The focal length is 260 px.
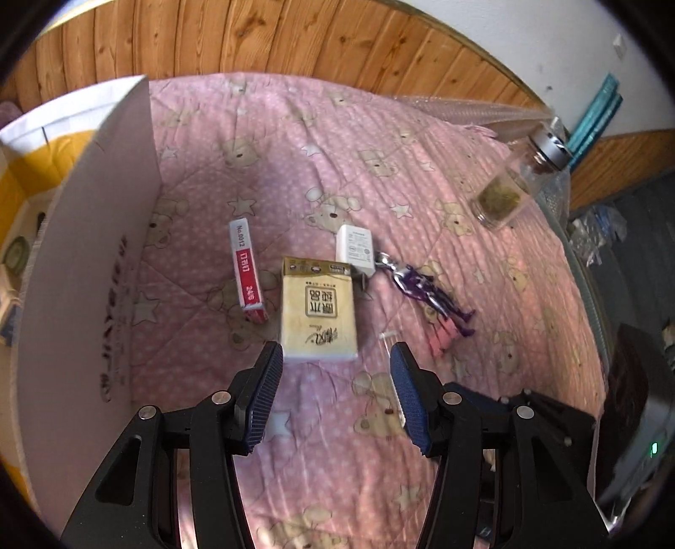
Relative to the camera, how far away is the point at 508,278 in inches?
11.96

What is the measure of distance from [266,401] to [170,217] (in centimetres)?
19.3

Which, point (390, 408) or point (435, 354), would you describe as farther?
point (435, 354)

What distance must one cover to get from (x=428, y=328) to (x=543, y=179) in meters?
0.276

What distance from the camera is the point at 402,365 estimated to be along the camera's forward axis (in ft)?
0.325

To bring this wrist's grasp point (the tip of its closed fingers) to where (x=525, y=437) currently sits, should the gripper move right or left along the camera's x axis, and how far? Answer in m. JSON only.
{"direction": "right", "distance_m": 0.056}

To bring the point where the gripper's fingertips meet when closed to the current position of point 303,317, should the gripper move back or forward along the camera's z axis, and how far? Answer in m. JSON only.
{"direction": "forward", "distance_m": 0.040}

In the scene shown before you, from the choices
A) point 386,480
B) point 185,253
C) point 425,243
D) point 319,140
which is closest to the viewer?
point 386,480

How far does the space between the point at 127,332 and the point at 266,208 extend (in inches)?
6.40

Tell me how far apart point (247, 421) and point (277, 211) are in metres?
0.199

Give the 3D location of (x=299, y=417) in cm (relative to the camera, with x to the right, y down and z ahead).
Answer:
(-2.4, 9.6, 16.2)

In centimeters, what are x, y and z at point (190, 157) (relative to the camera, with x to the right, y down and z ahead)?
(-15.8, -13.5, 23.3)

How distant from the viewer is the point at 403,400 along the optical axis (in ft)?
0.295

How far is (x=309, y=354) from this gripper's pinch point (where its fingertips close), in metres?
0.038

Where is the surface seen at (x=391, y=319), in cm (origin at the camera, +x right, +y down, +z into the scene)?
(4.9, 3.4, 21.9)

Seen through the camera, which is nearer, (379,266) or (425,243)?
(379,266)

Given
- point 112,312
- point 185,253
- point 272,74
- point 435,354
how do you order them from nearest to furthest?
point 112,312
point 185,253
point 435,354
point 272,74

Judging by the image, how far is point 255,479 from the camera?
0.431 feet

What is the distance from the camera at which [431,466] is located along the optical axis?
16.7cm

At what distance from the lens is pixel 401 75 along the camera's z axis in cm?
41.1

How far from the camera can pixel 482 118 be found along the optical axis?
1.648 ft

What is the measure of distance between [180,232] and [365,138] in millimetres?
286

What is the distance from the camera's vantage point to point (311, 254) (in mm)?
225

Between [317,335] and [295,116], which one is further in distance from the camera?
[295,116]

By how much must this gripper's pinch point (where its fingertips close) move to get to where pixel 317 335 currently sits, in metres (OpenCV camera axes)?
(-0.011, 0.001, 0.038)

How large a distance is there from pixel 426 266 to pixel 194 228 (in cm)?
22.8

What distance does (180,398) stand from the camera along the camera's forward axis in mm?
141
